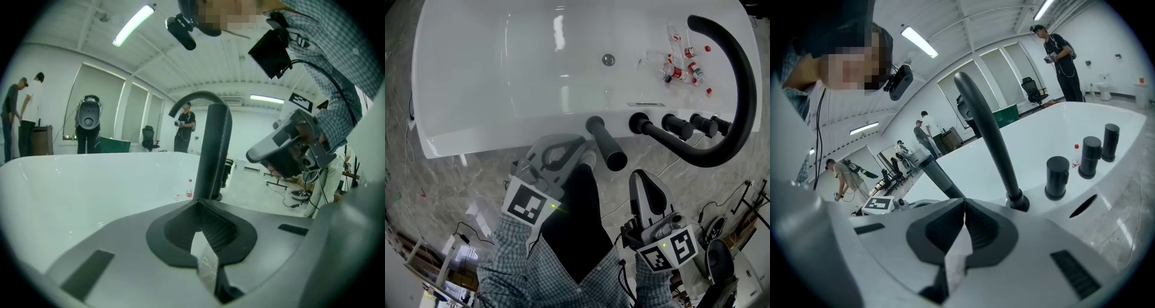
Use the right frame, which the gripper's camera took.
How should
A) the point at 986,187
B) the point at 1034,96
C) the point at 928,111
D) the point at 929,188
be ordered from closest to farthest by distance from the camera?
the point at 986,187 → the point at 929,188 → the point at 1034,96 → the point at 928,111

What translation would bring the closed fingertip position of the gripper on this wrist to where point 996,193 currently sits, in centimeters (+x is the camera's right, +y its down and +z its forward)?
(14.0, 11.5, 23.4)

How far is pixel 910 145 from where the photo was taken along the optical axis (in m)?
3.916

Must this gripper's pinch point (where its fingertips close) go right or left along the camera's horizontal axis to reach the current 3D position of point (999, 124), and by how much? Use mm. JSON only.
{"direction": "right", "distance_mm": 1053}

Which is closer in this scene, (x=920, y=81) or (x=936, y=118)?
(x=920, y=81)

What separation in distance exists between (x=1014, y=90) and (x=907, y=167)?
16.476ft

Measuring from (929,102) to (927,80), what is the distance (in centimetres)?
81.2

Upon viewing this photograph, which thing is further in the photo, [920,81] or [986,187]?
[920,81]

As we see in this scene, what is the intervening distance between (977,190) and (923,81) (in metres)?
3.572

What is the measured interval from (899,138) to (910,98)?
1981 mm

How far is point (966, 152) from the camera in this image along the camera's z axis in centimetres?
77.0

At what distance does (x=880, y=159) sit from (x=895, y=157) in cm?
75.1

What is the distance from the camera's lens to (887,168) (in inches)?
133.68

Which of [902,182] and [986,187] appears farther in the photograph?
[902,182]

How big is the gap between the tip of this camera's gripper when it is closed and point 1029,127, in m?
0.707

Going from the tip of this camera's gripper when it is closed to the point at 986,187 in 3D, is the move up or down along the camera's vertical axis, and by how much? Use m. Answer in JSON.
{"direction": "down", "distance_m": 0.107}

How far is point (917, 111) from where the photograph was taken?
126.73 inches

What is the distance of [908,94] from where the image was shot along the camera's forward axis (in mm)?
2763

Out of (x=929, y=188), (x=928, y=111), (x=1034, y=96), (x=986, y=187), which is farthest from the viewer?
(x=928, y=111)

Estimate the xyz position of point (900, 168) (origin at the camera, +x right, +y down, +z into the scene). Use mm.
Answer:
(-2916, 683, 3603)

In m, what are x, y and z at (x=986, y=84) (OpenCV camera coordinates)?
(0.757, -2.356, 2.618)

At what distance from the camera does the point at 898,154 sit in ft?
10.104

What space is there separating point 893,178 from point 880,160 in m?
1.195

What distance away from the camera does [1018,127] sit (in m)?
0.640

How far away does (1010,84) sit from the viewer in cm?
241.3

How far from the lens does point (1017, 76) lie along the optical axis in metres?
2.192

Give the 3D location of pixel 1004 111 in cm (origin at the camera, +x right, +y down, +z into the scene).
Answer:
(110.9, -115.1, 225.2)
